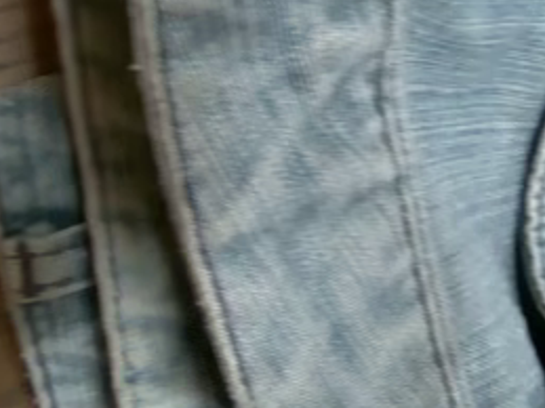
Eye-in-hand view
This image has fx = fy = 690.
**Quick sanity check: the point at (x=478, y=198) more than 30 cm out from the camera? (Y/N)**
N.

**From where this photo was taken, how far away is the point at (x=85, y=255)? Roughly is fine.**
12 cm.

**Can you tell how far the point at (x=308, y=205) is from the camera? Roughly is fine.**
10 cm.

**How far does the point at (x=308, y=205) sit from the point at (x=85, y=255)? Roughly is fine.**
4 cm.

